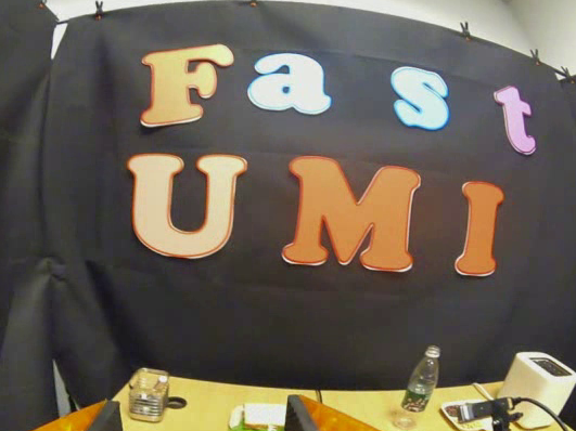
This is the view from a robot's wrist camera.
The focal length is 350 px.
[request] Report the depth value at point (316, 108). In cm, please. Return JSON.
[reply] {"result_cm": 88.4}
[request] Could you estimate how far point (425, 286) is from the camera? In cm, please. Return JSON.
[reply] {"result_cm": 85.8}
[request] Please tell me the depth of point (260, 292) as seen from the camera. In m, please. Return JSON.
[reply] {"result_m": 0.841}
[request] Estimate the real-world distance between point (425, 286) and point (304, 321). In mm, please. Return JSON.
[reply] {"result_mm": 341}
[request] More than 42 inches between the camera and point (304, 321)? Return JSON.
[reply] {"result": false}
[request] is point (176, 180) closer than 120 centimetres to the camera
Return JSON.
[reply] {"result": true}
